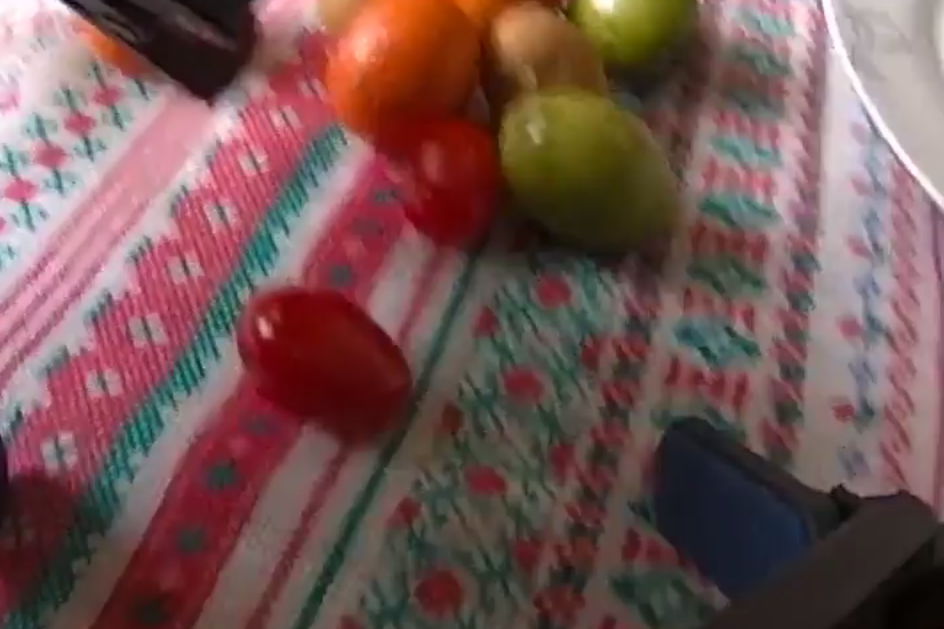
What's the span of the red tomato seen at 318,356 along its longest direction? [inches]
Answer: 1.2 in
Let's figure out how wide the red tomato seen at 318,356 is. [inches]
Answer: 0.8 in
